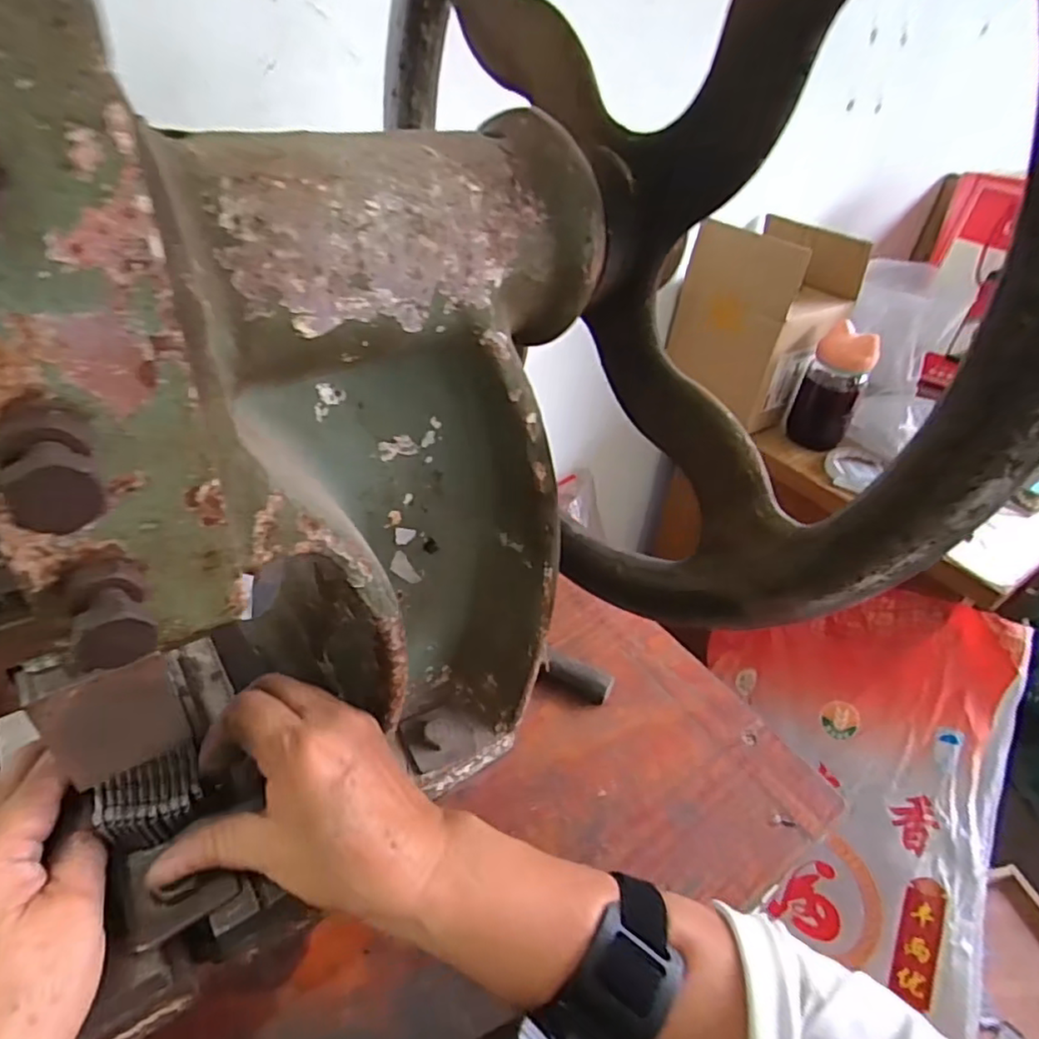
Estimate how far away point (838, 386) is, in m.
0.738
